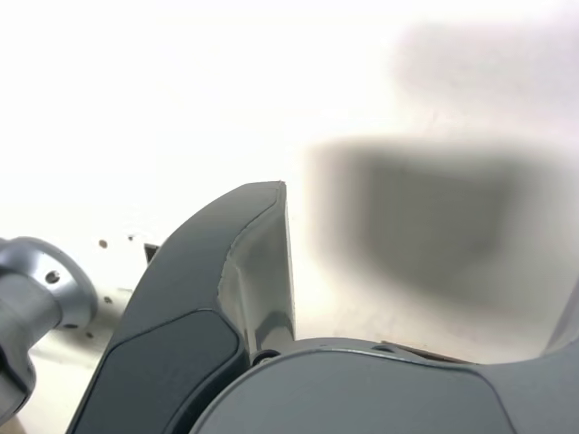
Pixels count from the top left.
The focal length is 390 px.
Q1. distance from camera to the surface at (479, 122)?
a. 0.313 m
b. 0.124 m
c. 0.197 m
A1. c

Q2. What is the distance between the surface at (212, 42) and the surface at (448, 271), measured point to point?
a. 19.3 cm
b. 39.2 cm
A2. a

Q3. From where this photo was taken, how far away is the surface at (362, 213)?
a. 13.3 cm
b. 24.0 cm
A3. b

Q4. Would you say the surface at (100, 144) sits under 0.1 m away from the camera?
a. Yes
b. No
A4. b

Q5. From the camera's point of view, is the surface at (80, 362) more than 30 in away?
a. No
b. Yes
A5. a

